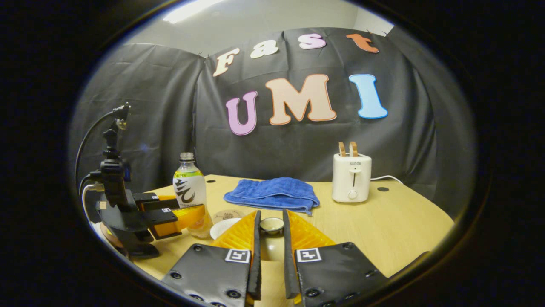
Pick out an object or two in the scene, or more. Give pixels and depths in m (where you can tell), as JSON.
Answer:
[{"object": "water bottle", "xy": [189, 194]}, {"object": "toaster", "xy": [351, 177], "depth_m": 0.361}, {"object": "coaster", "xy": [229, 214], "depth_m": 0.357}, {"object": "teacup lid", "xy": [272, 224], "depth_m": 0.119}, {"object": "towel", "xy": [272, 194], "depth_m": 0.441}]

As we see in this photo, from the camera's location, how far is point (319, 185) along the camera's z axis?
0.61 metres

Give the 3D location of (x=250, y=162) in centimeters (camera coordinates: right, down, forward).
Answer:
(-15.0, 4.0, 88.3)

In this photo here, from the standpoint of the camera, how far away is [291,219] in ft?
0.39

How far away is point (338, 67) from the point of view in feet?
1.81

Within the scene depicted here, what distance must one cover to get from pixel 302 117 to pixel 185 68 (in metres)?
1.37

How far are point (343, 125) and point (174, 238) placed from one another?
829 millimetres

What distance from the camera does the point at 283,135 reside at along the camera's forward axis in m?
0.77

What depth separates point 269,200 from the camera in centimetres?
42.8

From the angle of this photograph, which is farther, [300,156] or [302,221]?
[300,156]

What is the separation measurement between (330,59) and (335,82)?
20.7cm

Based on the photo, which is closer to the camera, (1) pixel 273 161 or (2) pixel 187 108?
(1) pixel 273 161

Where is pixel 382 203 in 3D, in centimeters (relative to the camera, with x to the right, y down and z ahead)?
(36.8, 17.8, 32.1)

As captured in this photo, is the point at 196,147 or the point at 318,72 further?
the point at 196,147

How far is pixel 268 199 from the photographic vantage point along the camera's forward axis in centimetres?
43.4

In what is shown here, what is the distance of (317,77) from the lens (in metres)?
0.62

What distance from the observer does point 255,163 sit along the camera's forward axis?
0.87 m

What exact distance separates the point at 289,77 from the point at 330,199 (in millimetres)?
782
